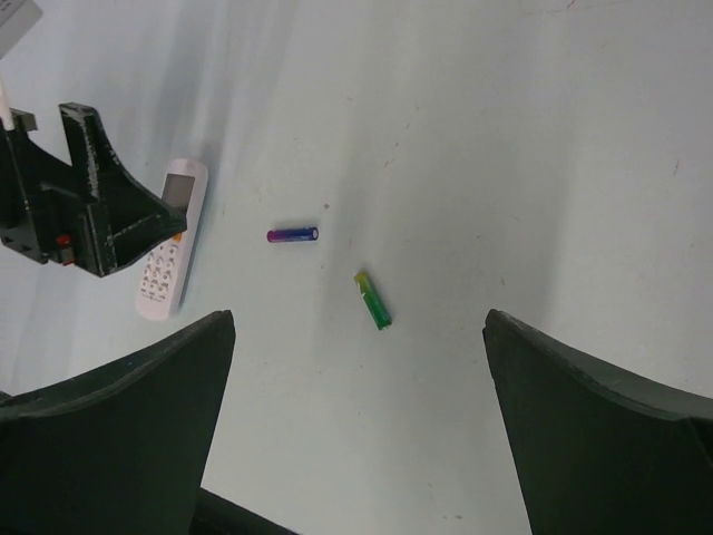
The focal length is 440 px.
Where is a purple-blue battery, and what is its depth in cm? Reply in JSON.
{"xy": [281, 234], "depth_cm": 34.9}
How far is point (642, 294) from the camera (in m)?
0.248
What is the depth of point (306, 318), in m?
0.340
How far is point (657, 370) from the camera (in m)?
0.241
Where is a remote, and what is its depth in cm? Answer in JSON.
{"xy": [159, 294], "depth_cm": 38.1}
